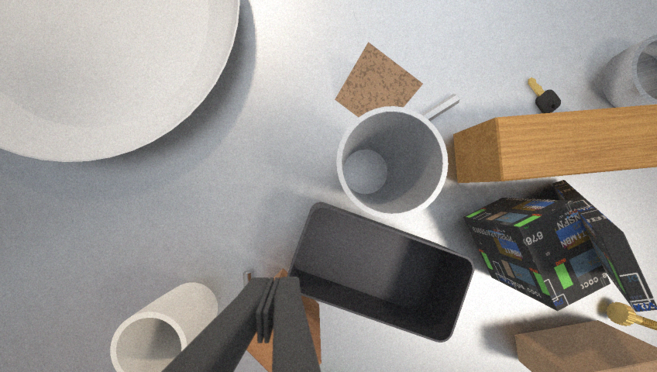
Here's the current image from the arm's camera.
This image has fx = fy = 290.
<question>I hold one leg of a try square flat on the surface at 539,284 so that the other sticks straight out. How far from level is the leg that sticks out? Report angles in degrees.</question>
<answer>0</answer>
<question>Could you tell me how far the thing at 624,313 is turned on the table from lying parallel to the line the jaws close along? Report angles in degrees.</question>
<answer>20</answer>
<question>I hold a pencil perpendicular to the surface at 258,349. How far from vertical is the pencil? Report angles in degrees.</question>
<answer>0</answer>
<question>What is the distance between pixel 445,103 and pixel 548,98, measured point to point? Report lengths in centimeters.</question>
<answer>10.0</answer>
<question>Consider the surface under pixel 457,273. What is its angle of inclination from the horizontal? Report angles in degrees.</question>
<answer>90</answer>
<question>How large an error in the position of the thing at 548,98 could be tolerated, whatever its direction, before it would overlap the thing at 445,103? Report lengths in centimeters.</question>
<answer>7.0</answer>
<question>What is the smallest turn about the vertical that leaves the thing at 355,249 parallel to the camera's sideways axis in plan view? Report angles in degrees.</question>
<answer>20</answer>
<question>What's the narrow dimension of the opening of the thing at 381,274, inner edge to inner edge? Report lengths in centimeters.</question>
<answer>6.2</answer>
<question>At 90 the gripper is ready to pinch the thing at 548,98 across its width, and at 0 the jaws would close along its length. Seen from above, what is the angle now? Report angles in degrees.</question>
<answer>52</answer>
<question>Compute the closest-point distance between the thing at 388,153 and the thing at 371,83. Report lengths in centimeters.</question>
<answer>1.4</answer>
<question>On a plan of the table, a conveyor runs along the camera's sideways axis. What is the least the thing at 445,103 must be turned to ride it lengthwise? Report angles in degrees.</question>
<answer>32</answer>
